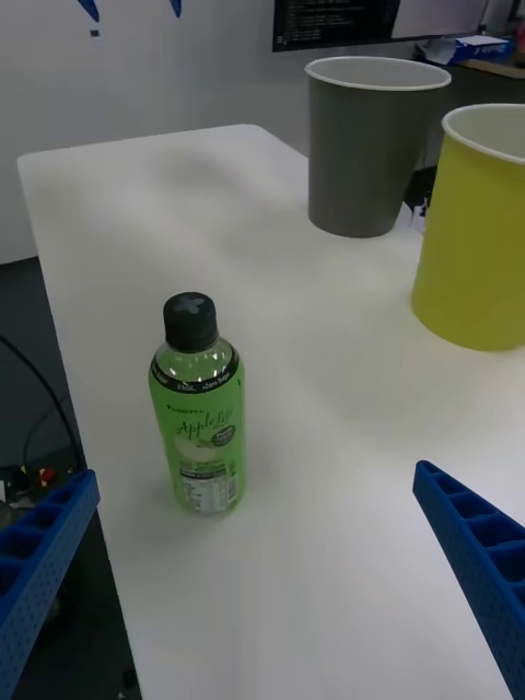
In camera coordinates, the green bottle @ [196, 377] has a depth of 25.7 centimetres.
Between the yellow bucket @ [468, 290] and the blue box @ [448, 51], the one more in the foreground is the yellow bucket.
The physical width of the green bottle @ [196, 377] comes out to 5.8 centimetres.
